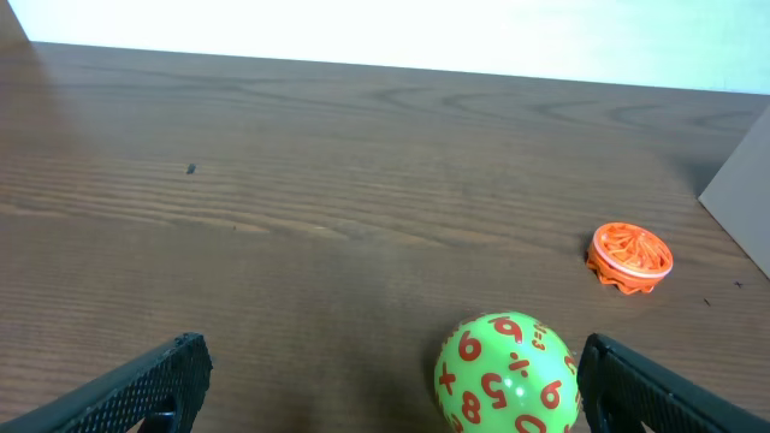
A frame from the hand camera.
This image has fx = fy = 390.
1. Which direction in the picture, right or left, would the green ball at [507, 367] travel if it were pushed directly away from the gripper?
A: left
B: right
B: right
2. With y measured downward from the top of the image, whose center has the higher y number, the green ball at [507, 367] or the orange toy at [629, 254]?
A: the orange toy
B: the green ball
B: the green ball
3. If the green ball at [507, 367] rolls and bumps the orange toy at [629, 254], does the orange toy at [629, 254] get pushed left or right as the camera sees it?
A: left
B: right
B: right
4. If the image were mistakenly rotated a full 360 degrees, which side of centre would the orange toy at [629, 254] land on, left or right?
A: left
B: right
B: right
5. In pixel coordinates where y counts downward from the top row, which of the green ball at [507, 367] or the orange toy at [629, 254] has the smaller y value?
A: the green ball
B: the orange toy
B: the orange toy
